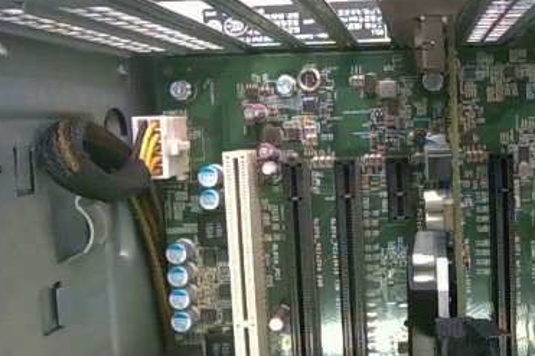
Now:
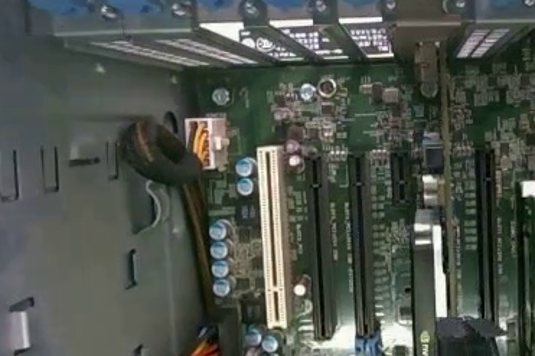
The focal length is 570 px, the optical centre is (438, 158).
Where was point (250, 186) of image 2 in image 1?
[215, 199]
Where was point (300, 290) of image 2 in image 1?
[277, 324]
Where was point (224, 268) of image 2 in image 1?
[184, 298]
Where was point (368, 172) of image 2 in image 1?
[359, 181]
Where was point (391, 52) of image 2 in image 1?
[387, 36]
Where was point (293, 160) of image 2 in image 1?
[267, 167]
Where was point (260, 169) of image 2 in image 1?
[227, 178]
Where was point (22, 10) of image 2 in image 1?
out of view
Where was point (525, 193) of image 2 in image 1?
out of view
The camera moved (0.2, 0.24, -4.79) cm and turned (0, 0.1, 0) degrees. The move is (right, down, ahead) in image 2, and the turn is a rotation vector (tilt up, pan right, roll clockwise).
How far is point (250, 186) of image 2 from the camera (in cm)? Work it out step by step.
Match in image 1: (215, 199)
Lens distortion: small
Without the rotation = (215, 199) rotated by (0, -0.1, 0) degrees = (214, 199)
Shift in x = 214 - 250 = -36 px
Pixels from centre = 214 - 438 = -224 px
Depth = (focal length * move right - pixels from centre * move ahead) / shift = (570 * 0.2 - (-224) * (-4.79)) / (-36) = (114 - 1072.96) / (-36) = -958.96 / (-36) = 26.6 cm
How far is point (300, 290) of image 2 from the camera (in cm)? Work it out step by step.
Match in image 1: (277, 324)
Lens distortion: small
Without the rotation = (277, 324) rotated by (0, -0.1, 0) degrees = (276, 324)
Shift in y = 324 - 290 = 34 px
Pixels from centre = 324 - 158 = 166 px
Depth = (focal length * move down - pixels from centre * move ahead) / shift = (570 * 0.24 - 166 * (-4.79)) / 34 = (136.8 - (-795.14)) / 34 = 931.94 / 34 = 27.4 cm
